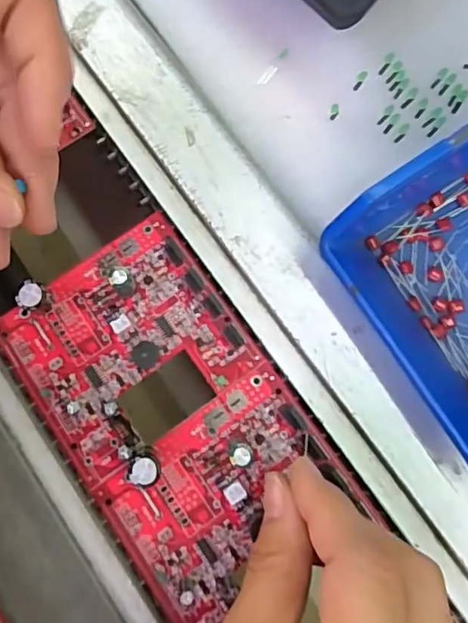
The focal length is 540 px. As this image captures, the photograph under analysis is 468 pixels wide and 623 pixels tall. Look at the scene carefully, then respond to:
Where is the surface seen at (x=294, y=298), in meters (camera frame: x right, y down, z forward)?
(0.026, -0.008, 0.243)

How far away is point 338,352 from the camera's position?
0.242 metres

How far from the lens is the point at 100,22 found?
24.3cm

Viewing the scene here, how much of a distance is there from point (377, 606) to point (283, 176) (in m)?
0.176

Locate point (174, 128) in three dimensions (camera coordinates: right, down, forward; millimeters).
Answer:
(-28, -87, 243)

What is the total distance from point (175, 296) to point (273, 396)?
6.2 centimetres

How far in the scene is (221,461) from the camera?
0.245m

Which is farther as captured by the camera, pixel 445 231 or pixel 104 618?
pixel 445 231

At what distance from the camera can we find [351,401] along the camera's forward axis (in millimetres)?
241

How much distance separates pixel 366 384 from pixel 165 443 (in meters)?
0.090

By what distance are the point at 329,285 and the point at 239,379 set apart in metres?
0.058

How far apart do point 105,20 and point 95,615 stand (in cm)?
26.1

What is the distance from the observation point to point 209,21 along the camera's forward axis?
26.0 cm

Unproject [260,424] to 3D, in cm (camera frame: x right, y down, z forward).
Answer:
(1.0, 4.7, 24.9)

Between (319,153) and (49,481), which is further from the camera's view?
(319,153)

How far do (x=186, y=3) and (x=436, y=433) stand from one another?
0.772 feet

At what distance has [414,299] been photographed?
10.35 inches

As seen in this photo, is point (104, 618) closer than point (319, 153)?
Yes

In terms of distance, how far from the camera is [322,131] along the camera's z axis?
0.854ft

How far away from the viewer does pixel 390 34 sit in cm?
26.3

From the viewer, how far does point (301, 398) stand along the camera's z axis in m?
0.250
